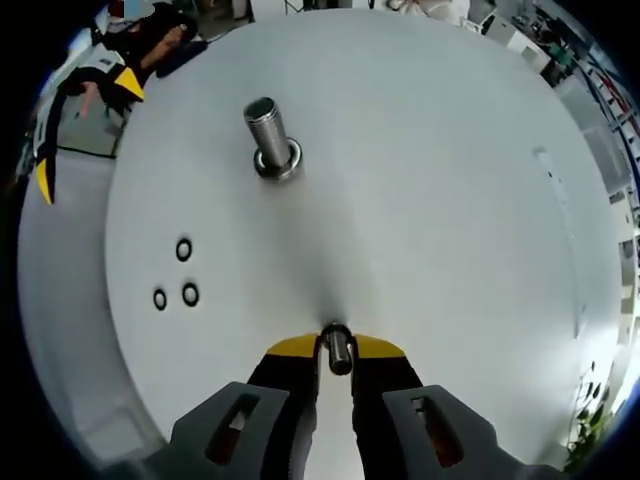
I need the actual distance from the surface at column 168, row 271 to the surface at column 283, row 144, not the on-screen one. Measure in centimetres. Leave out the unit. 13.9
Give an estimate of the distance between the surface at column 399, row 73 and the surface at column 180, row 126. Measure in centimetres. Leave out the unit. 26.3
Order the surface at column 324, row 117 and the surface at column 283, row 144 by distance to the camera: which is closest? surface at column 283, row 144
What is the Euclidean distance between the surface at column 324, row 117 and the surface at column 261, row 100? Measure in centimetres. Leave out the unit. 8.8
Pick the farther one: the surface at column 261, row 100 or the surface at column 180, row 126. surface at column 180, row 126
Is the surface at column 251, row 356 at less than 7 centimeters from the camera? No
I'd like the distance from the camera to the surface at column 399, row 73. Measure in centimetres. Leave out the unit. 18.2
